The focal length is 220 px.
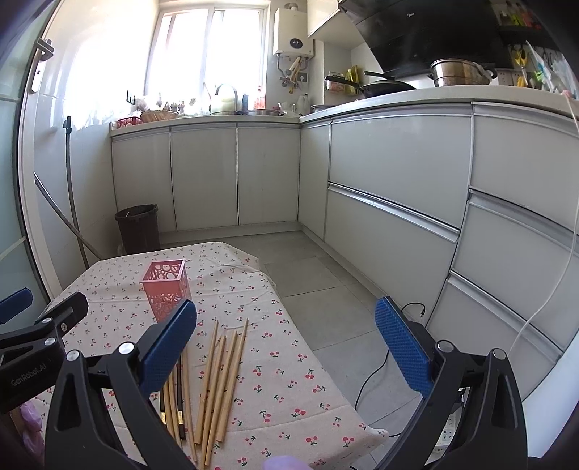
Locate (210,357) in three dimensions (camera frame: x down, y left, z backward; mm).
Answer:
(185, 117, -300)

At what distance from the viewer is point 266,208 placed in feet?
4.721

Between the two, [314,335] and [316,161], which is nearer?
[314,335]

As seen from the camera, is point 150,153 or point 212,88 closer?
point 150,153

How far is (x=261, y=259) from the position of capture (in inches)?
46.62

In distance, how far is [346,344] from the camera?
25.32 inches

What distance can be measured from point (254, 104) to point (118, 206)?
136.2 cm

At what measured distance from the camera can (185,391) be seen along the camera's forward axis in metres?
0.233

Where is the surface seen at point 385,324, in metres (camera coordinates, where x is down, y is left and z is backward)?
(0.041, -0.048, -0.095)

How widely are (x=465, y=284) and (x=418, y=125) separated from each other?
461mm

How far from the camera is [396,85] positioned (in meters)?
0.765

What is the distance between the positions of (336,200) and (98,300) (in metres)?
1.002

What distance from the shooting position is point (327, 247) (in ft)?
4.103

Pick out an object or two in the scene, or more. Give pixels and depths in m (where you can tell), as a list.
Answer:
- black cable (375, 372)
- tiled floor (325, 289): 0.937 m

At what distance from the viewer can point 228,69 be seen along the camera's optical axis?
148.5 centimetres

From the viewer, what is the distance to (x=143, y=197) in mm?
1143

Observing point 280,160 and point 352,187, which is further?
point 280,160

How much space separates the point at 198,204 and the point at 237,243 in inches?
13.74
